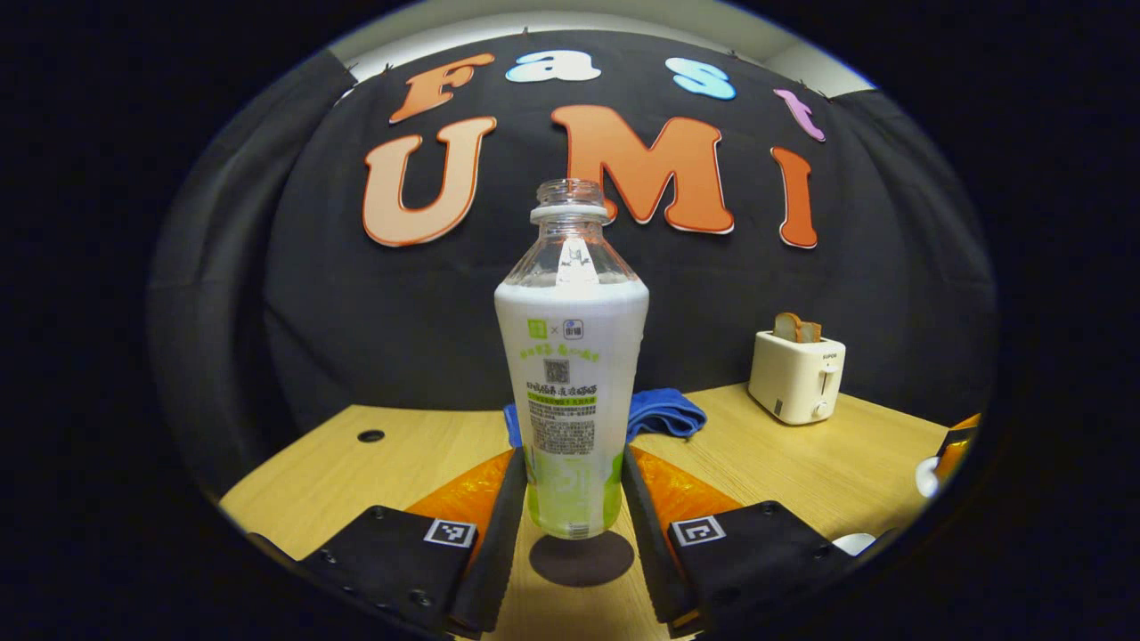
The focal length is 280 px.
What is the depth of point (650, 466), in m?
0.114
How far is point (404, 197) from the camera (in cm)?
44.0
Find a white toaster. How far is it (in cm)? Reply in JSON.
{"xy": [797, 368], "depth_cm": 36.3}
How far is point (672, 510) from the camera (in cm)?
7.8
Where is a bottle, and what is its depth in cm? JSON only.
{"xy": [572, 295], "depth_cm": 8.7}
